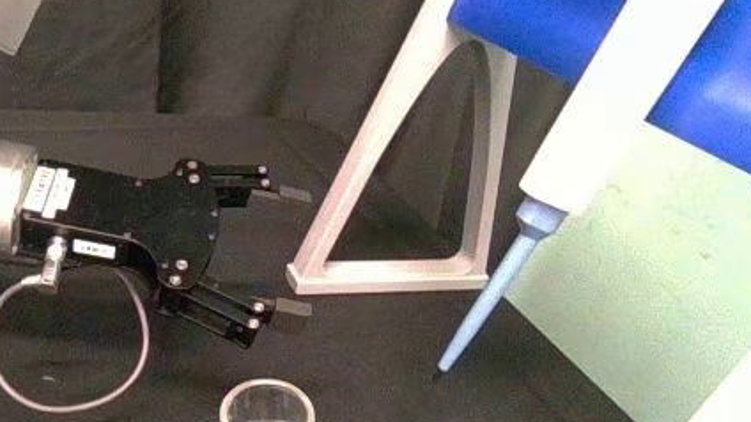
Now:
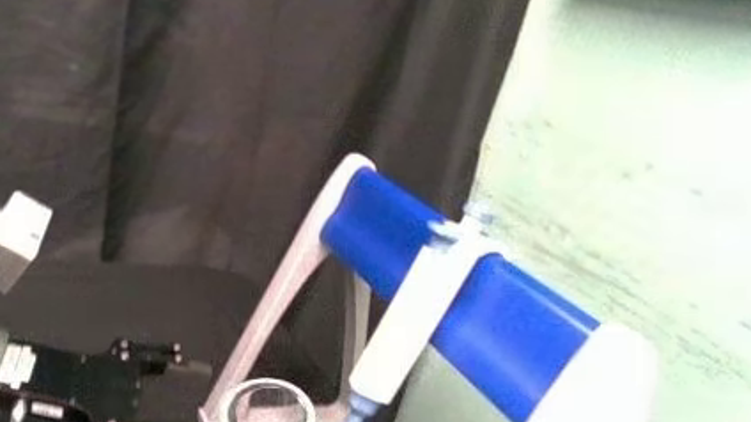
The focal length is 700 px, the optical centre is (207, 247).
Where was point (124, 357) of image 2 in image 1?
[194, 180]
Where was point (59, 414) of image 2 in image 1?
[110, 254]
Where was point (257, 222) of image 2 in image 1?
[339, 59]
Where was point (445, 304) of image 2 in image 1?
[680, 56]
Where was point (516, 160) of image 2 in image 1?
out of view
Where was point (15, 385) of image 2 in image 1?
[48, 214]
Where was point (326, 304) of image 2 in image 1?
[421, 157]
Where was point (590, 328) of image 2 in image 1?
out of view
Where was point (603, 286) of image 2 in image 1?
out of view
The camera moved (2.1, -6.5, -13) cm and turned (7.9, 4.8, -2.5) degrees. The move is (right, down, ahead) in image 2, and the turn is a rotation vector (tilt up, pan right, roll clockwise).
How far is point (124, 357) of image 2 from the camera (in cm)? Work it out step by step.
Same point in image 1: (194, 180)
Lens distortion: small
Corrected for the turn = (194, 180) rotated by (-7.9, -4.8, 2.5) degrees = (136, 275)
Disparity in y = 275 − 357 = -82 px
Pixels from centre = 275 − 247 = 28 px
Depth = (focal length × move down − pixels from centre × move ahead) / disparity = (700 × (-6.5) − 28 × (-13)) / (-82) = (-4550 − (-364)) / (-82) = -4186 / (-82) = 51.0 cm
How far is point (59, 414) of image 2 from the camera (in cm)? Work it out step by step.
Same point in image 1: (110, 254)
Lens distortion: small
Corrected for the turn = (110, 254) rotated by (-7.9, -4.8, 2.5) degrees = (46, 346)
Disparity in y = 346 − 414 = -68 px
Pixels from centre = 346 − 247 = 99 px
Depth = (focal length × move down − pixels from centre × move ahead) / disparity = (700 × (-6.5) − 99 × (-13)) / (-68) = (-4550 − (-1287)) / (-68) = -3263 / (-68) = 48.0 cm
